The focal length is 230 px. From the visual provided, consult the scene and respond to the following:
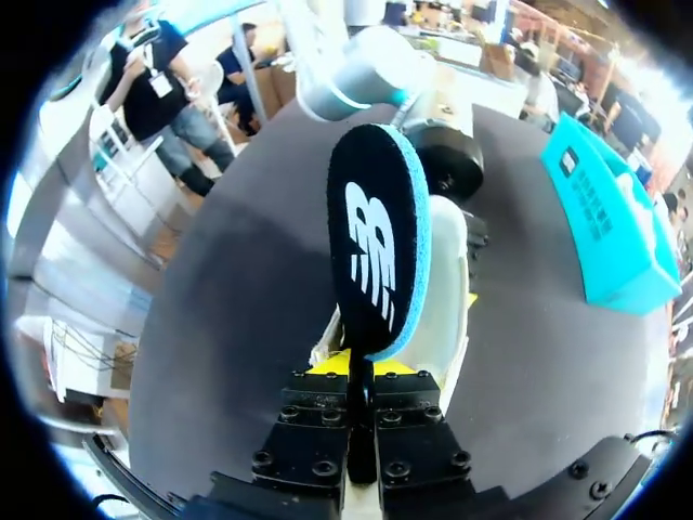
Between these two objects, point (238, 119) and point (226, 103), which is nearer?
point (226, 103)

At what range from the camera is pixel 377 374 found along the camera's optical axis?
9.0cm

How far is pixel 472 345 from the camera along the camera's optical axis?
20.8cm

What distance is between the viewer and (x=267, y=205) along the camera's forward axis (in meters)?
0.295

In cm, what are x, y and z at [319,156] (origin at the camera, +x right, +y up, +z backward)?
(-7.0, 18.2, -34.2)

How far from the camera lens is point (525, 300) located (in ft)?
0.743

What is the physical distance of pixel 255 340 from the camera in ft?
0.698

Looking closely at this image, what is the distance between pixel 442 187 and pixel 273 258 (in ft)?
0.652

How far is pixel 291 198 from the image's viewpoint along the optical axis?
0.981 feet

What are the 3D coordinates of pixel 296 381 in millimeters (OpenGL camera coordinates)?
(-28, -48, -84)

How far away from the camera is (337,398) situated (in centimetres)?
7.6

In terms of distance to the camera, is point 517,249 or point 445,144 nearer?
point 445,144

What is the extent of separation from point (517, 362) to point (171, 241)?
1306mm

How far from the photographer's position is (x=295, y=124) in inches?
16.02

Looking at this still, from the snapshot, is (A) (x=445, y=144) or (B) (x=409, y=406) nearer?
(B) (x=409, y=406)

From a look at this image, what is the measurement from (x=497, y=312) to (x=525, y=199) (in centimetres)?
22.2

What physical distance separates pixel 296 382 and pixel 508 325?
0.769 feet
